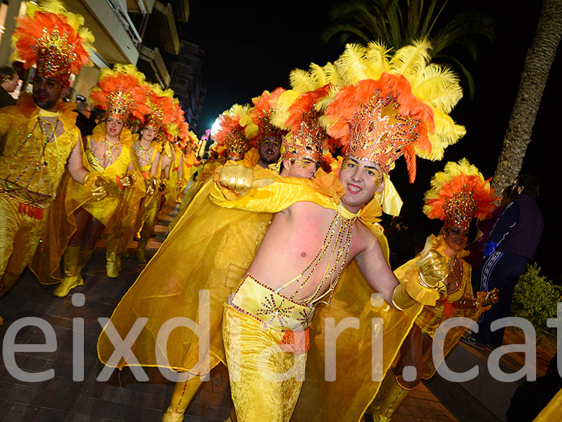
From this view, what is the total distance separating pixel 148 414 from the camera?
11.0 feet

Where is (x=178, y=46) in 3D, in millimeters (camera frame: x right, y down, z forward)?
(-7744, -12447, 30357)

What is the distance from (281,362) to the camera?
2434 millimetres

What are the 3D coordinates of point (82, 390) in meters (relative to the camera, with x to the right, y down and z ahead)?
(-1.68, 1.51, 3.40)

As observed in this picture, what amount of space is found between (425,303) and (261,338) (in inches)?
40.1

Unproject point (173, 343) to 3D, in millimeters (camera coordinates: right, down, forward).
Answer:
(-788, 977, 2949)

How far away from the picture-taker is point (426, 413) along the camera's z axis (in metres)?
4.92

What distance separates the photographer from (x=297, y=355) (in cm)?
257

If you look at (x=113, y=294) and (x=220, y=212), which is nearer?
(x=220, y=212)

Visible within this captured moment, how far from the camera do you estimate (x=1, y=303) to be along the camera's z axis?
4407 millimetres

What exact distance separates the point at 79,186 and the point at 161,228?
7409 millimetres

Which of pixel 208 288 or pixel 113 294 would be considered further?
pixel 113 294

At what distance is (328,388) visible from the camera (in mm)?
3125

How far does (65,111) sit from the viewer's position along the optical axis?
401cm

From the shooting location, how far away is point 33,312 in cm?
442

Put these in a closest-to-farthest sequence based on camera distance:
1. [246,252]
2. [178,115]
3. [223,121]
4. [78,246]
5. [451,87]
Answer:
[451,87], [246,252], [78,246], [223,121], [178,115]

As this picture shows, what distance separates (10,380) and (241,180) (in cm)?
268

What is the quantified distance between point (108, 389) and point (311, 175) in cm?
259

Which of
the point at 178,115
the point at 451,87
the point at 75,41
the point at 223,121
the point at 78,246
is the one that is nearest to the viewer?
the point at 451,87

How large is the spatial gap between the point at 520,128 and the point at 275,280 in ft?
26.1

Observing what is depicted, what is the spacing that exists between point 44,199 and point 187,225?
1.83m

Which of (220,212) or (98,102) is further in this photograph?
(98,102)

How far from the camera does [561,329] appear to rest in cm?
482
